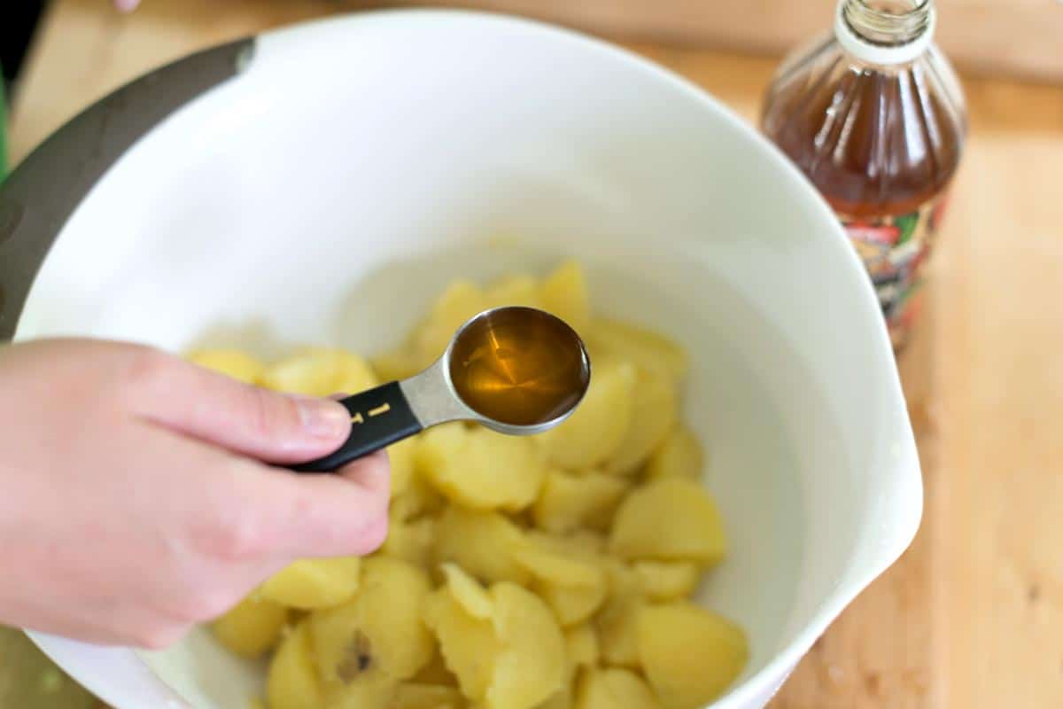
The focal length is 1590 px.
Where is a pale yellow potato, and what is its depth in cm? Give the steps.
Pixel: (480, 467)
Endpoints: (415, 449), (541, 483)
Size in the image = √((541 - 415)² + (483 - 449)²) = 131 px
Real size ≈ 5.1 cm
Distance = focal length × real size / size in the image = 1590 × 5.1 / 131 = 61.9 cm
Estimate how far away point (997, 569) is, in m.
0.638
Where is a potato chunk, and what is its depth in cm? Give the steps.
Pixel: (669, 524)
Endpoints: (613, 522), (722, 525)
Size in the image = √((722 - 613)² + (525 - 522)²) = 109 px
Real size ≈ 4.3 cm
Distance = focal length × real size / size in the image = 1590 × 4.3 / 109 = 62.7 cm
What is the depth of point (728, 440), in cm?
67.1
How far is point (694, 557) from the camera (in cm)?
62.9
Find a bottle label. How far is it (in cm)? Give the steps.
Pixel: (897, 260)
Endpoints: (893, 346), (900, 214)
Size in the image = √((900 - 893)² + (346 - 214)²) = 132 px
Real size ≈ 5.3 cm
Distance = focal length × real size / size in the image = 1590 × 5.3 / 132 = 63.8 cm
